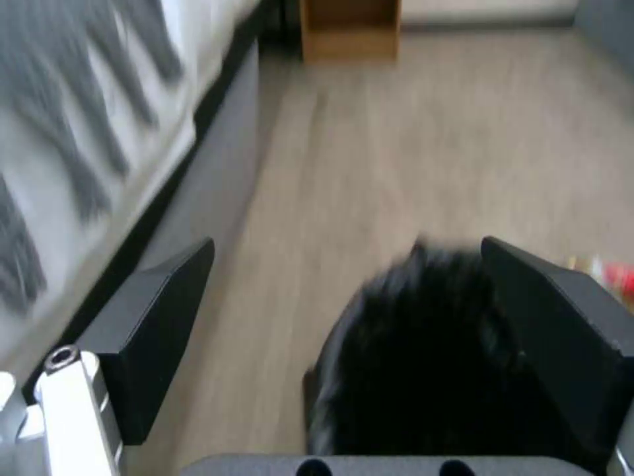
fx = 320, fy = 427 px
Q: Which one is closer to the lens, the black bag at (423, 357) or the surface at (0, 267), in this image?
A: surface at (0, 267)
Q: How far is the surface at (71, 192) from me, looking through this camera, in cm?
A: 26.7
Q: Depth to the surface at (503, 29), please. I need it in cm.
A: 153.4
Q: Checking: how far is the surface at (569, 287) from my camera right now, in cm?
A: 8.9
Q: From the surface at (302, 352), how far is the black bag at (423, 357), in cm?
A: 28.1
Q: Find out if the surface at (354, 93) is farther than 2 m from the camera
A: No
